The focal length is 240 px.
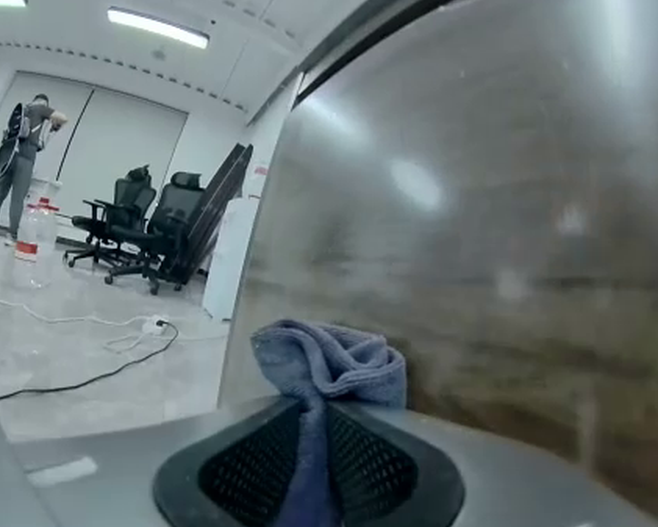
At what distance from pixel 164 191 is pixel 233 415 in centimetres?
250.1

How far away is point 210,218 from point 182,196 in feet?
1.20

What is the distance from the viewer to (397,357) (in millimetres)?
88

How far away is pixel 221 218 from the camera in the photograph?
230.4 cm

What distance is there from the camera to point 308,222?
174 millimetres

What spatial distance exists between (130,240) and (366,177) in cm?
194.3

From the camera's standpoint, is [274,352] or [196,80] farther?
[196,80]

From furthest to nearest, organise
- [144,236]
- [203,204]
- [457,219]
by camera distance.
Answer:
[203,204]
[144,236]
[457,219]

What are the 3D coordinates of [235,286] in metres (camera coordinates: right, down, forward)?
(-0.615, 0.149, 1.457)

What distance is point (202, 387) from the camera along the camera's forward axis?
2.121ft

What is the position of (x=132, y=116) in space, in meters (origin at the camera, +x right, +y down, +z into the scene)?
(-2.787, -2.200, 2.476)

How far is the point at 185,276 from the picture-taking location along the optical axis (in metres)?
2.14

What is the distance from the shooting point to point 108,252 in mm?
1876

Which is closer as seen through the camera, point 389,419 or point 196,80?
point 389,419

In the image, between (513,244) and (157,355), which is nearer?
(513,244)

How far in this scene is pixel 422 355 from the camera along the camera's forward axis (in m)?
0.08

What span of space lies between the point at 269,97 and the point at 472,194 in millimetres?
3546

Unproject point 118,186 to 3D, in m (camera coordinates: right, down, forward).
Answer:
(-2.248, -0.879, 1.945)

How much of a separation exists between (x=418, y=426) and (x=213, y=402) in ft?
2.41

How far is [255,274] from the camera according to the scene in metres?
0.23

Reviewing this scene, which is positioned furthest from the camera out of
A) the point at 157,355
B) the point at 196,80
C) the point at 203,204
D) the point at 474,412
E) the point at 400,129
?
the point at 196,80

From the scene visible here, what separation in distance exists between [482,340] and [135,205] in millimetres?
2857

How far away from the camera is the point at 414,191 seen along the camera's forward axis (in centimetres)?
10.5
